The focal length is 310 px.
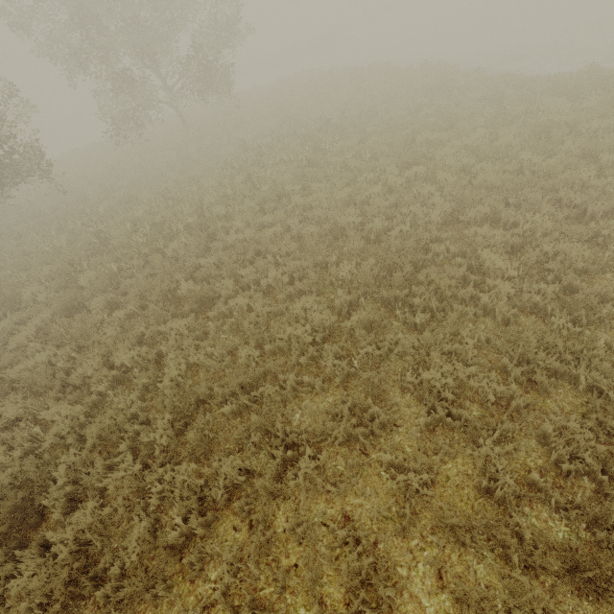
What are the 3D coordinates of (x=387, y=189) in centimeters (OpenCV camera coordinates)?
(234, -343, 896)

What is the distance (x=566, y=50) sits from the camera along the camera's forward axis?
15383 mm

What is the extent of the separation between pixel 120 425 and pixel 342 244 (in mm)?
5650

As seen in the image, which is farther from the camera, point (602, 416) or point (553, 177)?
point (553, 177)

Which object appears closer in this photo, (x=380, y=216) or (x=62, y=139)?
(x=380, y=216)

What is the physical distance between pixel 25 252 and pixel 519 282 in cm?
1610

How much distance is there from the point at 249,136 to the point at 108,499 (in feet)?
53.7

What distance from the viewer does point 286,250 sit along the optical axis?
25.8 ft

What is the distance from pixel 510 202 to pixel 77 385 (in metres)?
10.1

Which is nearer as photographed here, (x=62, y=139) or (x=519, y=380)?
(x=519, y=380)

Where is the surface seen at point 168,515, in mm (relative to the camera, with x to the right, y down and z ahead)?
(-1912, 2878, 4234)

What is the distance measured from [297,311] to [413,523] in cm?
359

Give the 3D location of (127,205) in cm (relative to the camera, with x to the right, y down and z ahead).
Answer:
(-753, -424, 1286)

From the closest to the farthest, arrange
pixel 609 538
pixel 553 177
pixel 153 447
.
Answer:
pixel 609 538
pixel 153 447
pixel 553 177

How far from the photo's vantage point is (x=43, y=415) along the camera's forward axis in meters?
5.48

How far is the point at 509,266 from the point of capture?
500 centimetres

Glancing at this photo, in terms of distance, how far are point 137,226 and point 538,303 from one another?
436 inches

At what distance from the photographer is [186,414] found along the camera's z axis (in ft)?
17.4

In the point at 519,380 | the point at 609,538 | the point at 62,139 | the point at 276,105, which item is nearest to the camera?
the point at 609,538

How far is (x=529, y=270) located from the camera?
5453 millimetres

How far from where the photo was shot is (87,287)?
29.1 feet

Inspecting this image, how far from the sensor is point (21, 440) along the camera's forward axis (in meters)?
5.49
